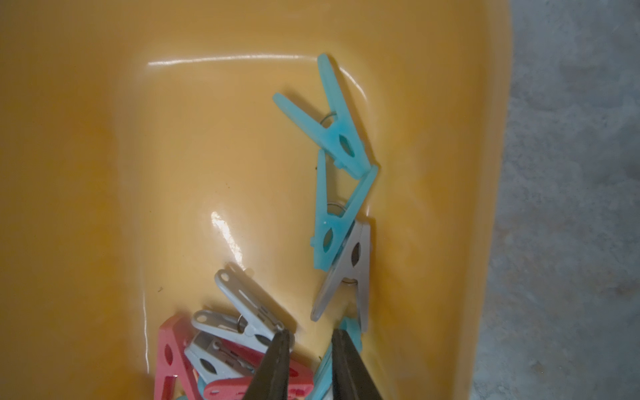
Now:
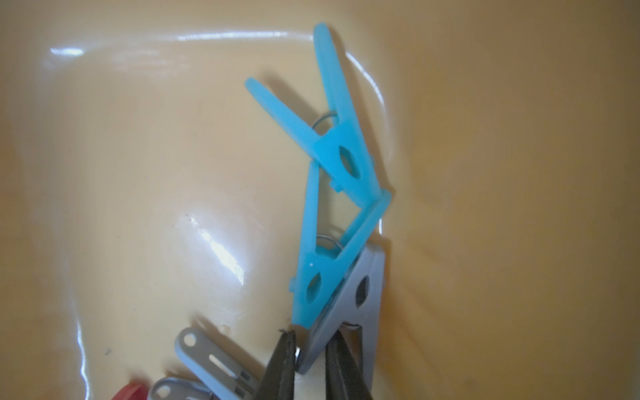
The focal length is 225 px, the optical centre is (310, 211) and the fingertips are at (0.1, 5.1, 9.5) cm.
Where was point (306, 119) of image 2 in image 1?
[315, 118]
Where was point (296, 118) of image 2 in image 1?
[308, 118]
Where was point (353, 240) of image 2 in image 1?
[352, 203]
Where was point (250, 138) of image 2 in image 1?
[275, 132]
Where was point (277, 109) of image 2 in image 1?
[294, 111]
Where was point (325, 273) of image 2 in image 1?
[335, 228]
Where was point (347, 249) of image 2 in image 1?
[349, 210]
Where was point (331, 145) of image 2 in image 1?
[333, 134]
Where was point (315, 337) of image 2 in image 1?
[326, 286]
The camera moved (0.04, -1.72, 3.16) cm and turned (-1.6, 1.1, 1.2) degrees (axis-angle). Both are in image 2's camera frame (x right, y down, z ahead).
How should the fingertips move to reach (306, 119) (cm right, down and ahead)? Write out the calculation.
In image 1: (315, 118)
Lens distortion: small
Without the rotation = (315, 118) rotated by (1.6, -1.1, -1.2) degrees = (309, 111)
Parallax in y = 111 - 119 = -8 px, too small to triangulate
Depth by eye ≈ 8.5 cm
Right of the camera ≈ -0.1 cm
Down from the camera ≈ -3.2 cm
Offset = (right, down, depth) - fingertips = (-0.1, -3.2, 8.5) - (0.1, 5.1, 9.5) = (-0.2, -8.3, -1.0) cm
Between the fingers? no
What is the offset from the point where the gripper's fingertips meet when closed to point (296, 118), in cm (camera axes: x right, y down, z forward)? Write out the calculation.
In image 1: (308, 118)
Lens distortion: small, but non-square pixels can throw off triangulation
Depth by eye ≈ 7.6 cm
Right of the camera = (x - centre x) * depth / focal length = (296 - 310) * 7.6 / 225 = -0.5 cm
Down from the camera = (y - centre y) * depth / focal length = (118 - 211) * 7.6 / 225 = -3.1 cm
Offset = (right, down, depth) - fingertips = (-0.5, -3.1, 7.6) - (0.1, 5.1, 9.5) = (-0.6, -8.2, -1.9) cm
Between the fingers? no
